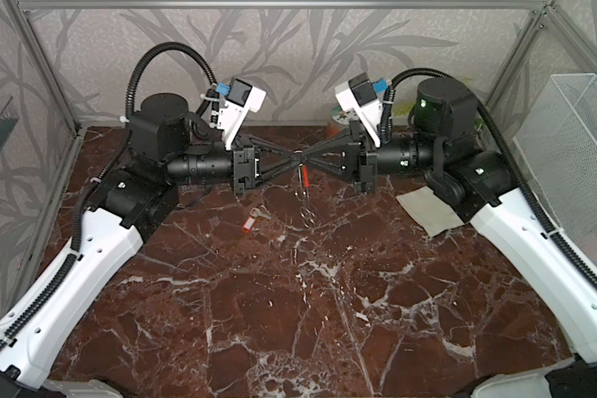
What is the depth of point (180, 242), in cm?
99.9
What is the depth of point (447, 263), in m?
0.964
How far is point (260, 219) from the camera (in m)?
1.035
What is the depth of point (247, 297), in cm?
91.4
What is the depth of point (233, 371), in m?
0.820
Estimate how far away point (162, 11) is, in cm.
102.0
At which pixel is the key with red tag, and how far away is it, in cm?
(255, 213), 105.0 cm
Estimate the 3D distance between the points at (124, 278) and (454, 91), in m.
0.758
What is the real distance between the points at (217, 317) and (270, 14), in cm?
70.0
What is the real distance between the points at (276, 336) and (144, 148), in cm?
53.5
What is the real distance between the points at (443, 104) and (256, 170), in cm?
24.9
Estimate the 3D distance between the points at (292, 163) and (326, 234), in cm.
46.2
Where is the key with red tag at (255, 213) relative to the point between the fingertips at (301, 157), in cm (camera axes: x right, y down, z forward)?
-7.1, 13.4, 43.7
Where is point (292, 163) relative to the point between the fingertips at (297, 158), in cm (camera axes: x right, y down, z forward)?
-0.7, 0.7, -0.9
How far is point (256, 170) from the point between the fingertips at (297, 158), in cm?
6.4
